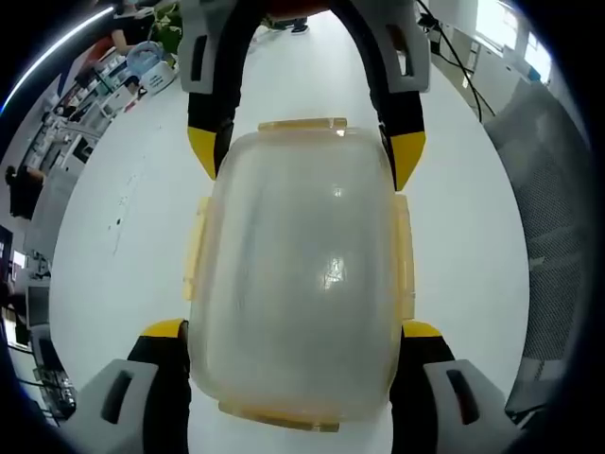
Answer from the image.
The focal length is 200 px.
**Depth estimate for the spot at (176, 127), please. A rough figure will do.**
Roughly 28 cm.

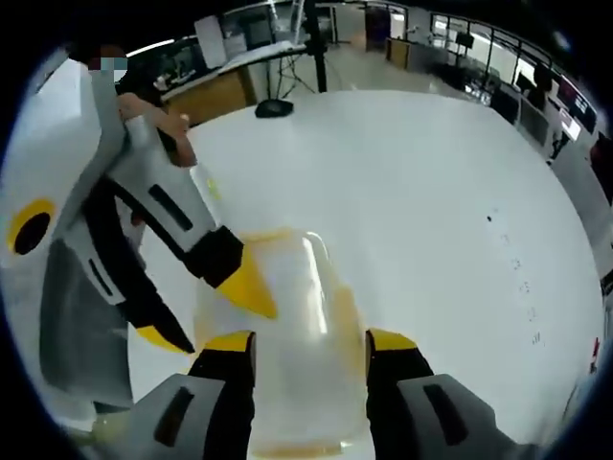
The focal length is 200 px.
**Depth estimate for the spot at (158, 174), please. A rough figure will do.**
Roughly 6 cm.

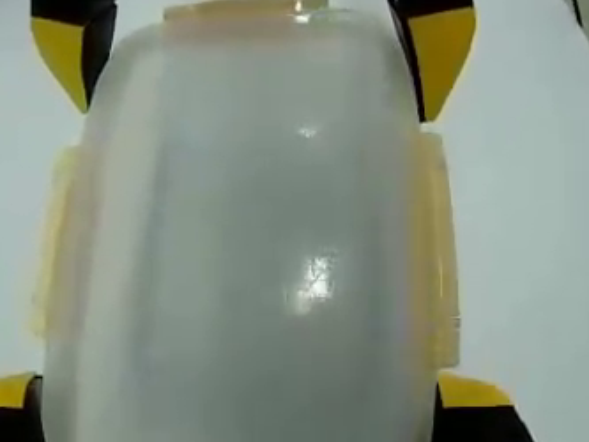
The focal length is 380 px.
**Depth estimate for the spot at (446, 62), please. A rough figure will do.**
Roughly 10 cm.

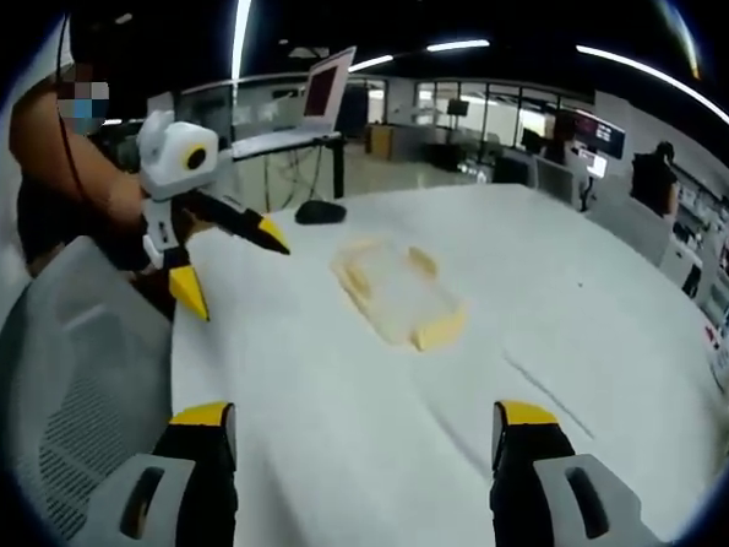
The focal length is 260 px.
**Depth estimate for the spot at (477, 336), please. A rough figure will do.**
Roughly 26 cm.

